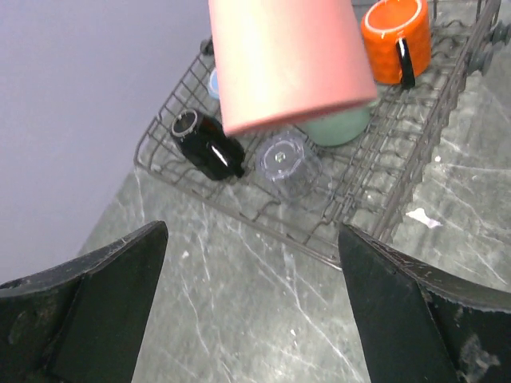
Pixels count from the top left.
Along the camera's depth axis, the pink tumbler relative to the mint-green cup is closer.
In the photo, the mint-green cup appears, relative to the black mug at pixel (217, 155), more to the right.
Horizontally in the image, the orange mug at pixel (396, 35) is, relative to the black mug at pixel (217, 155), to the right.
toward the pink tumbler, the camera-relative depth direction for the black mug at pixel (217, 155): closer
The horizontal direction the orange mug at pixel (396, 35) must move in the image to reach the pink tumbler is left.
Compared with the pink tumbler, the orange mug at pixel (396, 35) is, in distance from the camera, farther.
